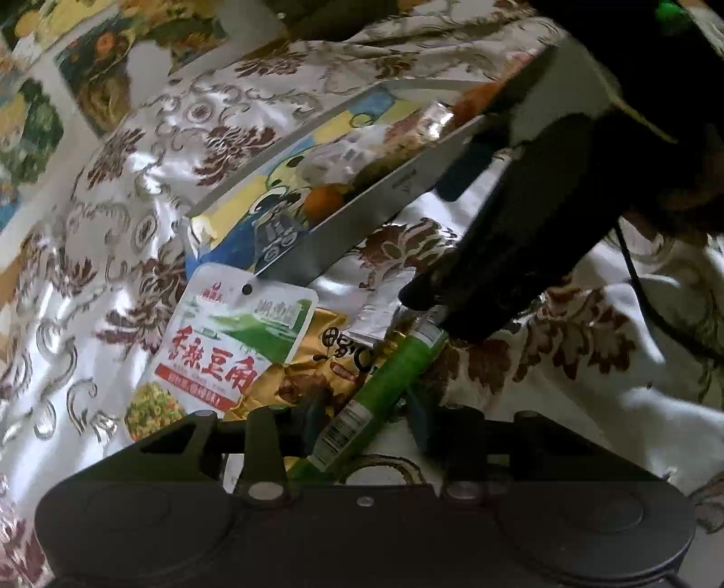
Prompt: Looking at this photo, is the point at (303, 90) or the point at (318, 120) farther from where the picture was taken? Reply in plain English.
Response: The point at (303, 90) is deeper.

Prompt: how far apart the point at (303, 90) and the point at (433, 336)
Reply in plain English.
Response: About 22.5 inches.

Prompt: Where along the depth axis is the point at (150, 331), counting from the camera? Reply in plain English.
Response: Depth: 9.0 inches.

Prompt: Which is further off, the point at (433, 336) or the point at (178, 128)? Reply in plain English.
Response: The point at (178, 128), by depth.

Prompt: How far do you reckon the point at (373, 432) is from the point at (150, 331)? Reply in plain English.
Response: Around 7.7 inches, point to point.

